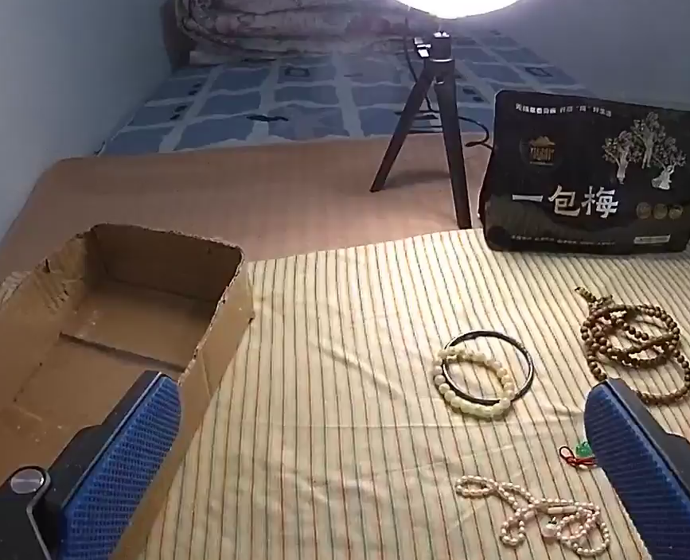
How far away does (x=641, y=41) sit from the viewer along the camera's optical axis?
1567 mm

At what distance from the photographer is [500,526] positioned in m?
0.253

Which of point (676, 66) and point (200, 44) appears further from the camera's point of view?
point (676, 66)

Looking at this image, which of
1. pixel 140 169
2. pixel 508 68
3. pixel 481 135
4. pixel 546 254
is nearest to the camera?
pixel 546 254

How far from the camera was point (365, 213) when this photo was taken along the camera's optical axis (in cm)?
53.1

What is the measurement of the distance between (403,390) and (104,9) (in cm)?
86.6

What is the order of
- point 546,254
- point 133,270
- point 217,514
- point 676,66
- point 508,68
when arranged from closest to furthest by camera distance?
point 217,514
point 133,270
point 546,254
point 508,68
point 676,66

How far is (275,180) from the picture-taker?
59.4 cm

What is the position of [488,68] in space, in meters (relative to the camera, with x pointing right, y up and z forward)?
(0.340, 0.505, 1.060)

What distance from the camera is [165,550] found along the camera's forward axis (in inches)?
9.77

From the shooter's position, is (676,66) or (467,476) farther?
(676,66)

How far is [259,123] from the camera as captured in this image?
77.5 cm

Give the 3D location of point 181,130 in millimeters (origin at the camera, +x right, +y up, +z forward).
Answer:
(-286, 251, 785)

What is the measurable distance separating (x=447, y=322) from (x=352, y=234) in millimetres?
155

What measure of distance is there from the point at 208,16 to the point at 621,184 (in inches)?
41.24

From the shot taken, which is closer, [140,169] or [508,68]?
[140,169]

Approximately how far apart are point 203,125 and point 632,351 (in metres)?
0.733

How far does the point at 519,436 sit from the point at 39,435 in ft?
1.102

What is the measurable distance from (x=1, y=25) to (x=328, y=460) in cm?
63.6

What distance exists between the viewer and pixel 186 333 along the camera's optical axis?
0.378m

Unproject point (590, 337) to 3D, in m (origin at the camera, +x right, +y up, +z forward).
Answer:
(0.191, -0.048, 0.350)

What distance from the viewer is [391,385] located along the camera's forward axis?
0.342 metres

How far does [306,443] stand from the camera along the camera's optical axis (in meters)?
0.308
